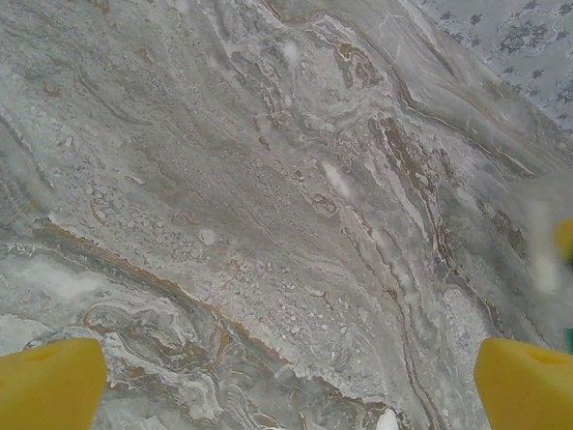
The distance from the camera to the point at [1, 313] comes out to 17.6 centimeters.
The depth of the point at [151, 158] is 23.1 centimeters.
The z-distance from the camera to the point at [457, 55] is 43.0 centimeters.
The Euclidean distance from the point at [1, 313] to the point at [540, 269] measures 45.6 centimeters.
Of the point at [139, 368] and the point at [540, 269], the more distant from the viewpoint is the point at [540, 269].
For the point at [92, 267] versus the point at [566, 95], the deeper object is the point at [566, 95].
